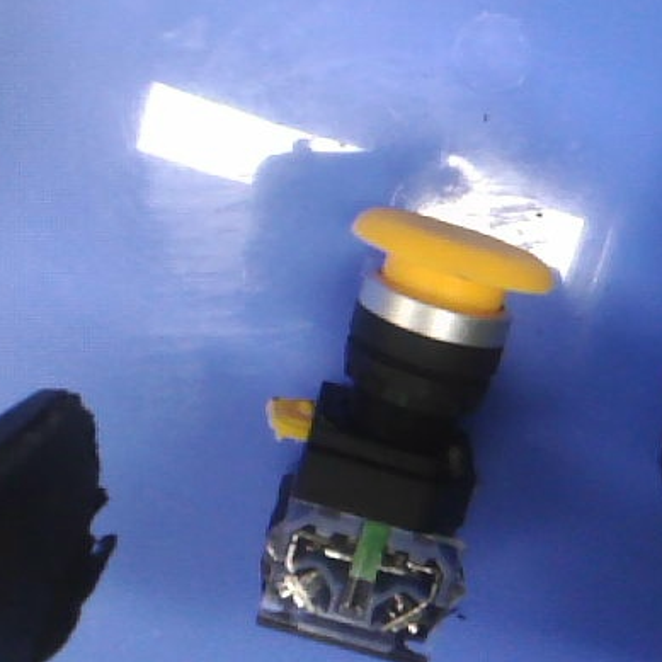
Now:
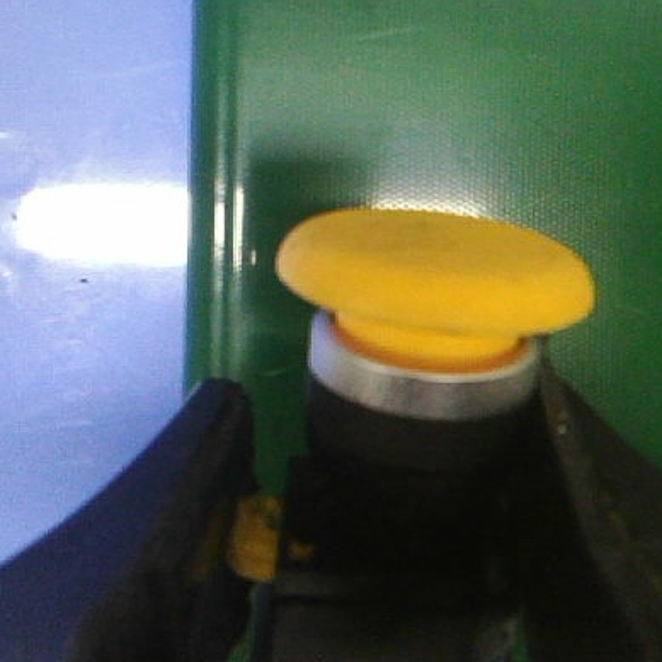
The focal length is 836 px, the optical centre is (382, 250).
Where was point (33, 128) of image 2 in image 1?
[542, 24]
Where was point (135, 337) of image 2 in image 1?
[579, 302]
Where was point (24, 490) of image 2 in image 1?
hidden
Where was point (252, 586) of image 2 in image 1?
on the gripper
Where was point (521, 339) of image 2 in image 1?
moved
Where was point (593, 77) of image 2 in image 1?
out of view
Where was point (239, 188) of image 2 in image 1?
out of view
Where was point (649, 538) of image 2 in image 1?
on the gripper
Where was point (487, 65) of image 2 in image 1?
out of view
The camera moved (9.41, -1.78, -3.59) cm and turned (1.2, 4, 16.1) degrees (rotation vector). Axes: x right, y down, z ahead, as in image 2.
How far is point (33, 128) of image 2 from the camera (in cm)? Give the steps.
Match in image 1: (542, 24)
Lens distortion: small
With the camera's turn undone = (542, 24) rotated by (-1.2, -4, -16.1) degrees = (417, 17)
Shift in x = 417 − 33 = 384 px
Pixels from centre = 417 − 382 = 35 px
Depth = (focal length × move right − pixels from centre × move ahead) ÷ shift = (836 × 9.41 − 35 × (-3.59)) ÷ 384 = (7866.76 − (-125.65)) ÷ 384 = 7992.41 ÷ 384 = 20.8 cm
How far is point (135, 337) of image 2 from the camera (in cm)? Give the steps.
Match in image 1: (579, 302)
Lens distortion: small
With the camera's turn undone = (579, 302) rotated by (-1.2, -4, -16.1) degrees = (528, 271)
Shift in x = 528 − 135 = 393 px
Pixels from centre = 528 − 382 = 146 px
Depth = (focal length × move right − pixels from centre × move ahead) ÷ shift = (836 × 9.41 − 146 × (-3.59)) ÷ 393 = (7866.76 − (-524.14)) ÷ 393 = 8390.9 ÷ 393 = 21.4 cm
